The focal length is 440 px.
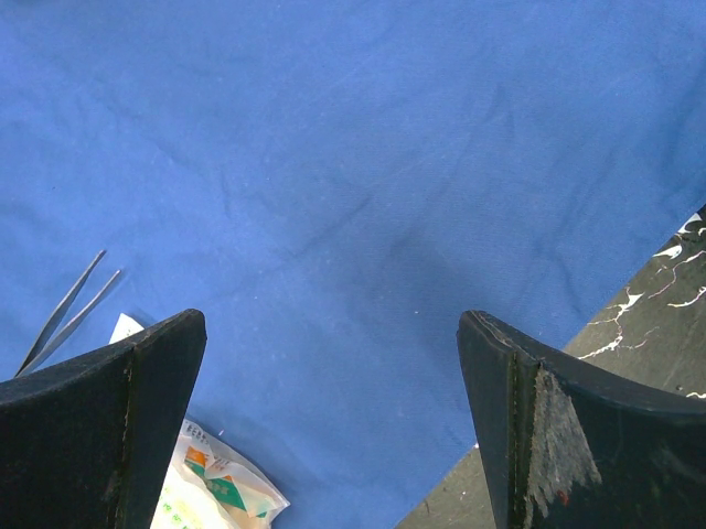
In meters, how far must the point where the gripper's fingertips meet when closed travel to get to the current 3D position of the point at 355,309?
0.117

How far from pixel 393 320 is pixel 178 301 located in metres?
0.143

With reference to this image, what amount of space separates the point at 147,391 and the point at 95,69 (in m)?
0.290

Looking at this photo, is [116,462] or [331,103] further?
[331,103]

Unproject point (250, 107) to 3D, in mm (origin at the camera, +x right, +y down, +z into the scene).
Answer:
(-66, -104, 279)

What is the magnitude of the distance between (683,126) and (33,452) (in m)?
0.302

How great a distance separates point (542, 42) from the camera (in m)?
0.246

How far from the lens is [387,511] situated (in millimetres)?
261

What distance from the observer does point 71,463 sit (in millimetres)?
76

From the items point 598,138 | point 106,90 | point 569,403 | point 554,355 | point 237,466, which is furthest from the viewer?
point 106,90

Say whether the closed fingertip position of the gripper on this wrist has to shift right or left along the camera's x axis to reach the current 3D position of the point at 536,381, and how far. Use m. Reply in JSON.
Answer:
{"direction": "right", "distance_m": 0.046}

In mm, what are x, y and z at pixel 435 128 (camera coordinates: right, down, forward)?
(48, -83, 257)

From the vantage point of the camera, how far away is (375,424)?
26.3 centimetres

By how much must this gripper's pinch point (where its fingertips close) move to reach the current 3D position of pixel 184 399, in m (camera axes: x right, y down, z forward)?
(-0.042, 0.022, -0.021)

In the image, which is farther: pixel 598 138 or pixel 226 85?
pixel 226 85

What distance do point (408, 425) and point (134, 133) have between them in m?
0.264

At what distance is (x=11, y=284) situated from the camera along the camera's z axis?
12.30 inches

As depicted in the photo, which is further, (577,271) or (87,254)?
(87,254)

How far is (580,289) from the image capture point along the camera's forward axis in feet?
0.795

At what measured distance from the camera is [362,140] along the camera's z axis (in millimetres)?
265

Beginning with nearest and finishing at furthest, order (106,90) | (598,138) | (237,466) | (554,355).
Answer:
(554,355) → (598,138) → (237,466) → (106,90)

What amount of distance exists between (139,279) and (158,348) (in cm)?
20.6

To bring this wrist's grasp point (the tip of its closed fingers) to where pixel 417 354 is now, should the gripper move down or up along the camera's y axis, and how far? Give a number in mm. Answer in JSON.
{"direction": "down", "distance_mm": 34}

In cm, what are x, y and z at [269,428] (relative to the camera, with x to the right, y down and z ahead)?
(-5.4, 10.2, 27.5)

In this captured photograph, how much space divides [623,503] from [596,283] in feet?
0.659

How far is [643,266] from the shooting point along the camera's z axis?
0.243 m

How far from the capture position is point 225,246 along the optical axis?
0.924 ft
